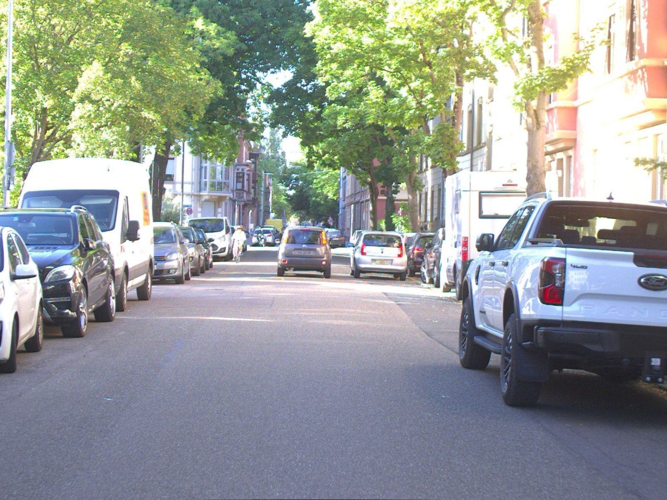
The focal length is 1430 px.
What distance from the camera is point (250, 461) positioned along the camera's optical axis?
9186 millimetres

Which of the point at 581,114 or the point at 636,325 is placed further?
the point at 581,114

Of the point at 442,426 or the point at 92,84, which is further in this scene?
the point at 92,84

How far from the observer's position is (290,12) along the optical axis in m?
70.3

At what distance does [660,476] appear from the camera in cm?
906

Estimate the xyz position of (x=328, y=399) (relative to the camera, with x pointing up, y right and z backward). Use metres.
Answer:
(-1.29, -0.04, -12.38)

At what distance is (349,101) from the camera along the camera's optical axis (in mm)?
70573

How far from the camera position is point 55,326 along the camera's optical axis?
1689 cm

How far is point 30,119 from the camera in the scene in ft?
137

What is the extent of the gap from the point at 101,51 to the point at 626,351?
31352mm

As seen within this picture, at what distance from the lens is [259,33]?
76729 mm

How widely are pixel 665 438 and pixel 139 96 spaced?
28.9 metres

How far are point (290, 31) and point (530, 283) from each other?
62.2 meters

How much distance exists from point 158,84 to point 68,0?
11.1ft

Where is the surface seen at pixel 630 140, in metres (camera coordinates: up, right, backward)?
(2.62, 7.12, -34.41)

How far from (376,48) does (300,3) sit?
1183 inches

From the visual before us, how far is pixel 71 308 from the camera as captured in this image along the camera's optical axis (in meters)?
18.3

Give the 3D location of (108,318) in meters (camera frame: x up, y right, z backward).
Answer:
(-1.04, -3.43, -21.69)

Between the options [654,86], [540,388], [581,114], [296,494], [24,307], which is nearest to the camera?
[296,494]

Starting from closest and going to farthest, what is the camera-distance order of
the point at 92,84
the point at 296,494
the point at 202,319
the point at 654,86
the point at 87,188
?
1. the point at 296,494
2. the point at 202,319
3. the point at 87,188
4. the point at 654,86
5. the point at 92,84

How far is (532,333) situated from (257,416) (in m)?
2.35

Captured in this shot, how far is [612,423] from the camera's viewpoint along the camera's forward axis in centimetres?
1147

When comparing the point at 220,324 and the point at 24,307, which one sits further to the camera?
the point at 220,324
